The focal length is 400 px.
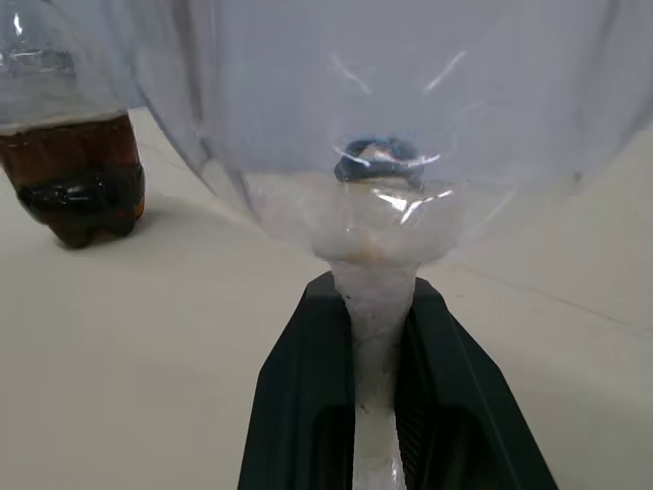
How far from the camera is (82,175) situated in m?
0.23

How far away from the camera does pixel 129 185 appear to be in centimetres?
24.5

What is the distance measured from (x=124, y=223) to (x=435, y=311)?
21.9cm

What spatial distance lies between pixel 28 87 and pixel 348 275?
226 millimetres

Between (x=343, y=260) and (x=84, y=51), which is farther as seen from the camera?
(x=84, y=51)

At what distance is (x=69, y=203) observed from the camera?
226mm

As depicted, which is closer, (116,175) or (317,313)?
(317,313)

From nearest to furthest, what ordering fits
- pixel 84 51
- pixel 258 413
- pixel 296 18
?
pixel 258 413, pixel 296 18, pixel 84 51

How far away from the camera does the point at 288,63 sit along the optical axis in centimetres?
12.3

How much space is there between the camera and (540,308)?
0.17 meters

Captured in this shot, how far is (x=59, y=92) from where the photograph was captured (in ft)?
0.71

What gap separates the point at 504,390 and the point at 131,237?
0.22 m

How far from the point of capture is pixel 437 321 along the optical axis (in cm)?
7.0

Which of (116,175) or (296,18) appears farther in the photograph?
(116,175)

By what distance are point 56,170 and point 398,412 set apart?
23.1 centimetres

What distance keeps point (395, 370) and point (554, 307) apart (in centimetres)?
12.6

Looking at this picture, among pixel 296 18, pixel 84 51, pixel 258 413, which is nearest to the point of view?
pixel 258 413

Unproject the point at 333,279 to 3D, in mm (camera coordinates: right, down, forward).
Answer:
(3, 7, 77)

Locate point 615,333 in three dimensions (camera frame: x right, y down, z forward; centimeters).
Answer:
(11.6, 3.4, 15.4)

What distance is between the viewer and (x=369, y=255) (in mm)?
74

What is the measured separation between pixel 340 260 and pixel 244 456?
0.03 meters

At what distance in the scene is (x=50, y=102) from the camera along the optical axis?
0.707ft

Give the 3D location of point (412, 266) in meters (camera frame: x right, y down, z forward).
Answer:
(0.017, 0.004, 0.070)
